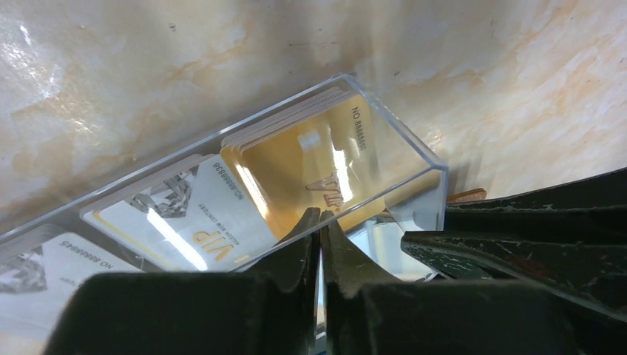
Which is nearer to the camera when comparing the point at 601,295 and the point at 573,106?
the point at 601,295

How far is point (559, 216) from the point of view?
3.59 inches

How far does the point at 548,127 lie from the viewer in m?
0.225

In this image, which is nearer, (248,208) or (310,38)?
(310,38)

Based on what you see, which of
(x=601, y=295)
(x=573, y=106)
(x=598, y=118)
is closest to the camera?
(x=601, y=295)

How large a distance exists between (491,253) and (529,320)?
0.082m

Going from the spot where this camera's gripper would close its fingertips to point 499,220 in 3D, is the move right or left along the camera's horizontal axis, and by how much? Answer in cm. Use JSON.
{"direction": "right", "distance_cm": 6.3}

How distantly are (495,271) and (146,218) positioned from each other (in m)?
0.137

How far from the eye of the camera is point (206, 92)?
118mm

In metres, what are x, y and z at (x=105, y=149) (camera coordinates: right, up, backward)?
(-0.080, 0.011, -0.119)

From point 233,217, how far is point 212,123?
0.154ft

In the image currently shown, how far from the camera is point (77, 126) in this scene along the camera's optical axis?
110mm

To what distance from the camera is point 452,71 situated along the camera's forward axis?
155 mm

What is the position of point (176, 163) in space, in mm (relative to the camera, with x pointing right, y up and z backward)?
(-59, 6, -132)

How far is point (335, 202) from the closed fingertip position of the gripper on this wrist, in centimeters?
1.7

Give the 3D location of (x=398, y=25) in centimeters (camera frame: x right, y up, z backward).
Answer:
(3.2, 6.1, -12.7)

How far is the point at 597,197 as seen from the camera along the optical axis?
86 millimetres

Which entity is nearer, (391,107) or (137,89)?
(137,89)

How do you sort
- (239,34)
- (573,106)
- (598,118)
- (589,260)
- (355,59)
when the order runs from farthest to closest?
(598,118)
(573,106)
(355,59)
(239,34)
(589,260)

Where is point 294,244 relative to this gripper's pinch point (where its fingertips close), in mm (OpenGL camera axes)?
(-8, -2, 45)

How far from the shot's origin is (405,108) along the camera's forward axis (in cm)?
16.0

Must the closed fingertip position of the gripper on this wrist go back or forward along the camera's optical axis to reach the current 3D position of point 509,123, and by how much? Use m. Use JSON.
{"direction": "forward", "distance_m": 0.054}

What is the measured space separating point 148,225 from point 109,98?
57 mm

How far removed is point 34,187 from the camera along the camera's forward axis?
0.119 m

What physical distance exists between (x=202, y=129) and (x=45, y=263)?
3.46 inches

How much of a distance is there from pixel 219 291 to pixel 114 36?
0.094m

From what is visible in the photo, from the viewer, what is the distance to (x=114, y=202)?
0.419 feet
